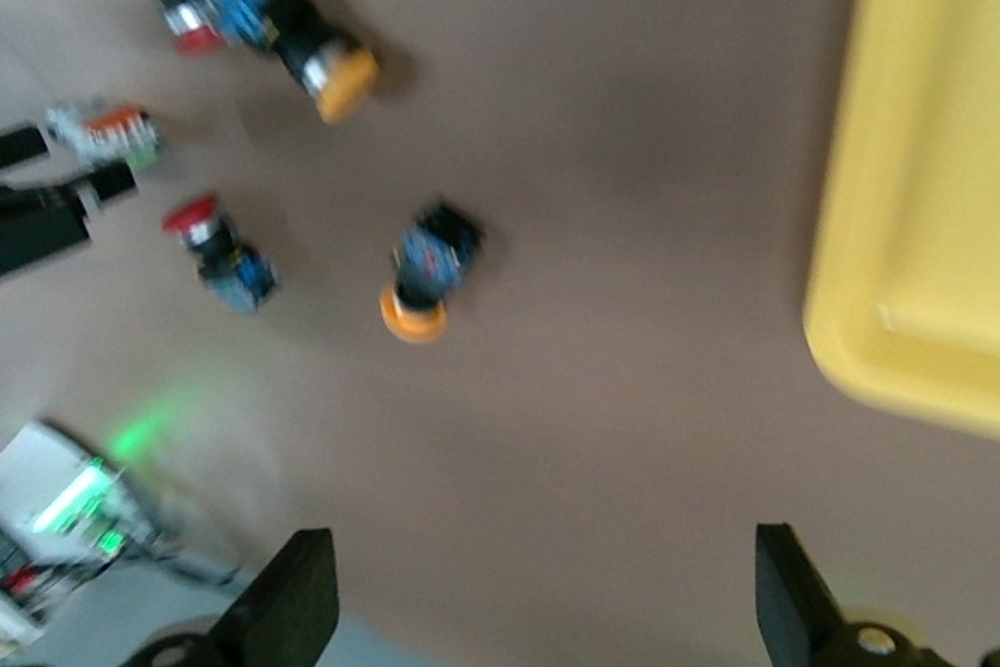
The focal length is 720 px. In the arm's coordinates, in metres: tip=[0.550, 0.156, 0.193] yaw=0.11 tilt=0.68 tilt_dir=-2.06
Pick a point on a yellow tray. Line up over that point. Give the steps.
Yellow tray: at (997, 275)
Going straight down, the gripper lands at: (753, 160)
Error right in the picture ≈ 0.107 m
Error up in the picture ≈ -0.033 m
Picture right, in the arm's axes = (cos(yaw), sin(yaw)) = (cos(0.11), sin(0.11)) = (0.994, 0.110)
Picture up, in the arm's axes = (-sin(yaw), cos(yaw)) = (-0.110, 0.994)
Move = error right * picture right + error up * picture up = 0.107 * (0.994, 0.110) + (-0.033) * (-0.110, 0.994) = (0.110, -0.021) m
New position = tip + move = (0.550, 0.156) + (0.110, -0.021) = (0.660, 0.135) m
Length of the move = sqrt(0.110^2 + (-0.021)^2) = 0.112 m
Lined up before the move (within 0.02 m)? 0.112 >= 0.02, so no
